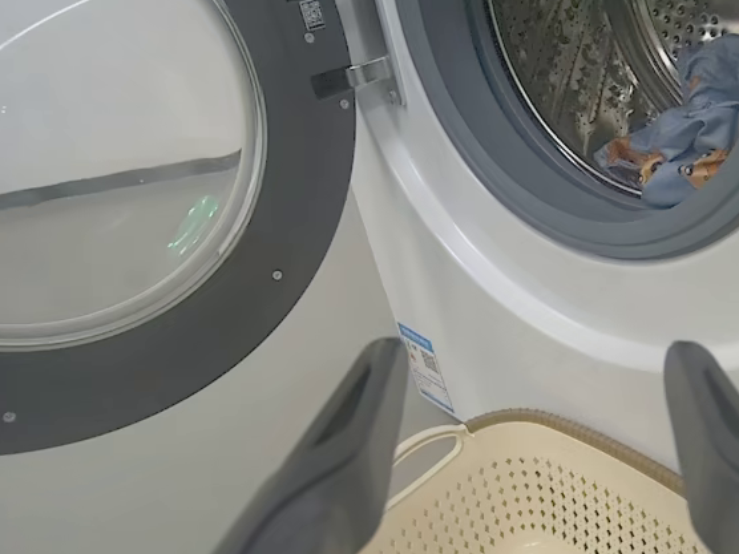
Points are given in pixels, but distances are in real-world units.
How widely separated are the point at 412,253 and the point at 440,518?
0.249 meters

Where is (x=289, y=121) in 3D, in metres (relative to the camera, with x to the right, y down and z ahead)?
(-0.061, -0.122, 0.547)

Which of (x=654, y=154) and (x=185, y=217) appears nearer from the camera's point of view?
(x=654, y=154)

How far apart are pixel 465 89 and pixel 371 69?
82 mm

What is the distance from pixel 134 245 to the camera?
1.769ft

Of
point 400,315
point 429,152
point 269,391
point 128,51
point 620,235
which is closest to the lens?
point 620,235

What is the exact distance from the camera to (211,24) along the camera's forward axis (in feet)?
1.650

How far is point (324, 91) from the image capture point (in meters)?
0.552

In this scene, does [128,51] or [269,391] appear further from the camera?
[269,391]

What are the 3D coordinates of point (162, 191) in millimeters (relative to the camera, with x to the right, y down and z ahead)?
(-150, -62, 532)

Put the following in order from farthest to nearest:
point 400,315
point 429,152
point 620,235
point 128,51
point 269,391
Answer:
point 269,391, point 400,315, point 429,152, point 128,51, point 620,235

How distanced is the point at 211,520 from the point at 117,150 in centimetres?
44.1

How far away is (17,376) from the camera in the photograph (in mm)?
542

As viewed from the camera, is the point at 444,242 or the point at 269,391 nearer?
the point at 444,242

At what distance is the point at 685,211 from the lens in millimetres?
370

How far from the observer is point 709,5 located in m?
0.628

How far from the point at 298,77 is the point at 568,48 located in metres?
0.321

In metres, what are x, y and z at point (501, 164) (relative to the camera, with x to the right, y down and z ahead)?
(0.102, -0.090, 0.512)

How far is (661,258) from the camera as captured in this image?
1.331 feet

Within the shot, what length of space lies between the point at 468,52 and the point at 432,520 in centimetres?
39.8

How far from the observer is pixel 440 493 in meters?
0.568

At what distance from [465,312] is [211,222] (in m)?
0.228

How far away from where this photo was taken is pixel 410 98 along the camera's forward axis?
562 millimetres
